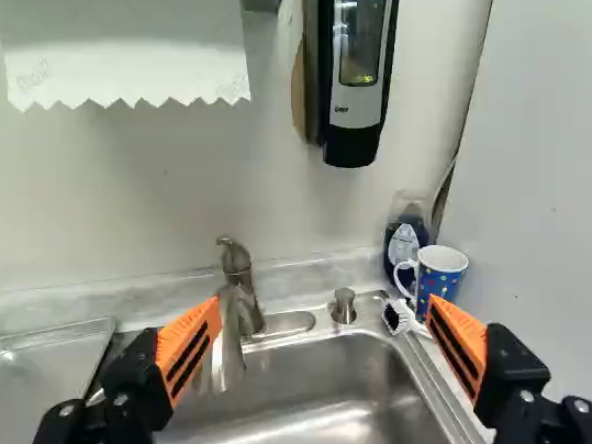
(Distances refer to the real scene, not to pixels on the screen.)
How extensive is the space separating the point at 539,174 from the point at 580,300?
16.5 centimetres

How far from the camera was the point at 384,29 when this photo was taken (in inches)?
13.61

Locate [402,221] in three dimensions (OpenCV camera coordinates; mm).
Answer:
(220, -1, 524)

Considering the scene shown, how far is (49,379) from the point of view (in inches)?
18.04

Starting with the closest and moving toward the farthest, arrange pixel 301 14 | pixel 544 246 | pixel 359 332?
pixel 544 246
pixel 301 14
pixel 359 332

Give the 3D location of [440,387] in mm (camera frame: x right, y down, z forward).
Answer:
(234, 267, 384)

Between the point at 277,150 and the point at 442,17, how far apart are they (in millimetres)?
339

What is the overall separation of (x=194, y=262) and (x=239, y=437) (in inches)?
14.55

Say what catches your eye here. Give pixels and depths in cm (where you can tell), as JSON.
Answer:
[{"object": "sink", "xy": [370, 408], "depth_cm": 52.0}, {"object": "faucet", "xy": [242, 292]}, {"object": "tray", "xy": [42, 381], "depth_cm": 45.5}, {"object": "blue cup", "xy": [444, 286], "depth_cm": 44.3}, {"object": "dark-blue bottle", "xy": [403, 244], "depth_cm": 51.8}, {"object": "white-bristled brush", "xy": [394, 314], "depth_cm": 47.6}]

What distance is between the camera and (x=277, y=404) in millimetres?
521

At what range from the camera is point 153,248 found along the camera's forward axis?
21.01 inches

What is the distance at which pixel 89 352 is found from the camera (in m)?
0.492

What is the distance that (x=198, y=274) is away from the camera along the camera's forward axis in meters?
0.557

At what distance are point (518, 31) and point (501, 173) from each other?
18.8 cm

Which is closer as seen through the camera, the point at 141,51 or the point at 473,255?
the point at 141,51

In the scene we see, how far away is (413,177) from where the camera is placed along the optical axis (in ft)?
1.781

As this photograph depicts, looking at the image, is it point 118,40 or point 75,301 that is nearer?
point 118,40

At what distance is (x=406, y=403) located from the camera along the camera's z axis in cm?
42.0
